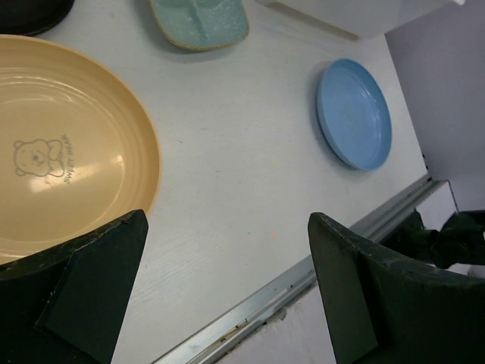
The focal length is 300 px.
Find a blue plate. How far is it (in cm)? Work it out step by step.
Location: (354, 117)
Edges: (335, 61), (371, 169)
Apparent size = sqrt((371 - 335)^2 + (169 - 61)^2) = 114 px
True size: about 19.9 cm
Depth = focal length * true size / apparent size = 300 * 19.9 / 114 = 52.4 cm
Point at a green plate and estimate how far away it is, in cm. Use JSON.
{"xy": [194, 24], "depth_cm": 36.3}
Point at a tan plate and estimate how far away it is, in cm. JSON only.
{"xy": [81, 159], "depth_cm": 27.7}
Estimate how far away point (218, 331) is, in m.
0.331
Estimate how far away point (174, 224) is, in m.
0.320
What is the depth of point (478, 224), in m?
0.444
